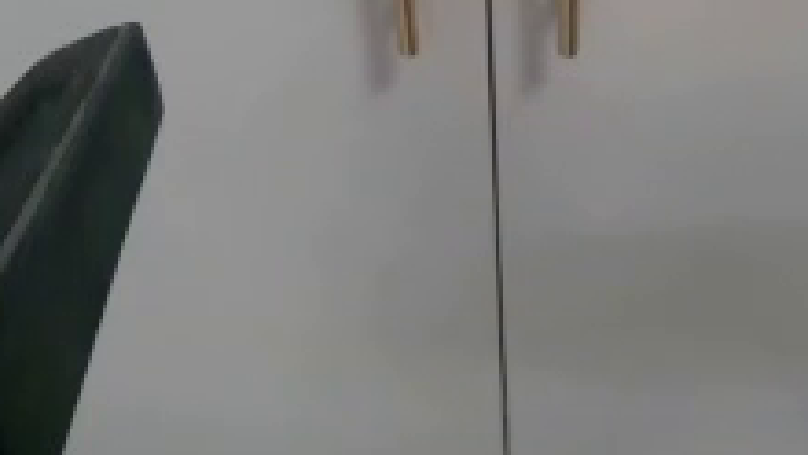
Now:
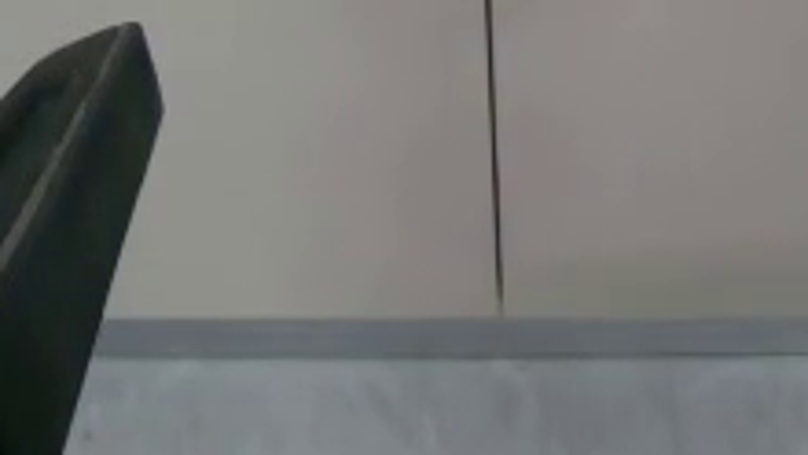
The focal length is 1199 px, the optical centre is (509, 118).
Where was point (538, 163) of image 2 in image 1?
[539, 377]
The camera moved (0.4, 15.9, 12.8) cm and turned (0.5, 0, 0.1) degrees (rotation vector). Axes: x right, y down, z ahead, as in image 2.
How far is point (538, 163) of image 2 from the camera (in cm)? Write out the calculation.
Same point in image 1: (539, 377)
Lens distortion: small
Corrected for the turn = (539, 377) rotated by (-0.5, 0, -0.1) degrees = (540, 388)
Shift in y = 388 - 163 = 225 px
Pixels from centre = 388 - 118 = 270 px
Depth = (focal length * move down - pixels from centre * move ahead) / shift = (1199 * 15.9 - 270 * 12.8) / 225 = (19064.1 - 3456) / 225 = 15608.1 / 225 = 69.4 cm
